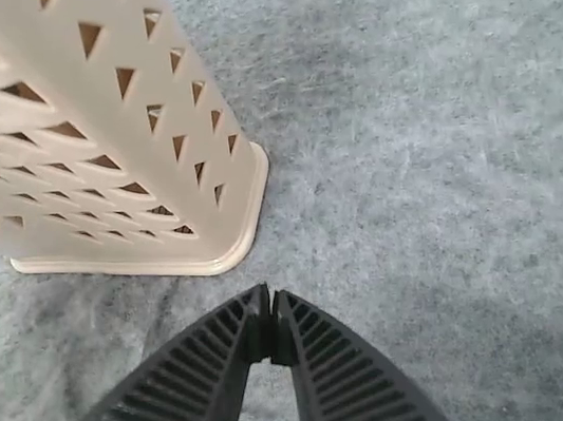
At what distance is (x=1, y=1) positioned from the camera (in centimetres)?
11.1

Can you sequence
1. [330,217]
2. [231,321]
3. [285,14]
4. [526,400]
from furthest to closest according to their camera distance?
1. [285,14]
2. [330,217]
3. [526,400]
4. [231,321]

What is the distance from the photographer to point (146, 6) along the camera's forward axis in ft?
0.512

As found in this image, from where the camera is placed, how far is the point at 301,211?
0.215 metres

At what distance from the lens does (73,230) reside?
0.669ft

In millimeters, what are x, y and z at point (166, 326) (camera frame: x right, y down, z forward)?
(-50, 51, 210)

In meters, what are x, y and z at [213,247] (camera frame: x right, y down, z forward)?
(-0.029, 0.016, 0.203)

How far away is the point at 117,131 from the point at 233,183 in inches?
2.73

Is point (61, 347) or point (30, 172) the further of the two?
point (61, 347)

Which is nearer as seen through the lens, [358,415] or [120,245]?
[358,415]

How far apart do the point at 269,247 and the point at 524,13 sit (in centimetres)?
16.8

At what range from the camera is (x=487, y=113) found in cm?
20.7

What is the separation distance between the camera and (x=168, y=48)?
16.6cm

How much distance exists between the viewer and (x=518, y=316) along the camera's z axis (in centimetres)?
16.3

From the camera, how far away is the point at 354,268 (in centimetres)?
19.3

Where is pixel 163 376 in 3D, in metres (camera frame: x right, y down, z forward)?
(-0.023, 0.032, 0.093)

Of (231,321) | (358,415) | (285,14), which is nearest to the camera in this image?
(358,415)

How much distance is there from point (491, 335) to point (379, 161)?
8.8 cm

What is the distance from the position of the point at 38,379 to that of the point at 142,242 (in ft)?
0.271

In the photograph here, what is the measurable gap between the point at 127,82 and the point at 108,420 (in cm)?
10.1

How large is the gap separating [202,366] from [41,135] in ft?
0.290

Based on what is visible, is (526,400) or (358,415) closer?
(358,415)

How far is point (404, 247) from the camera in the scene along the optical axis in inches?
7.49
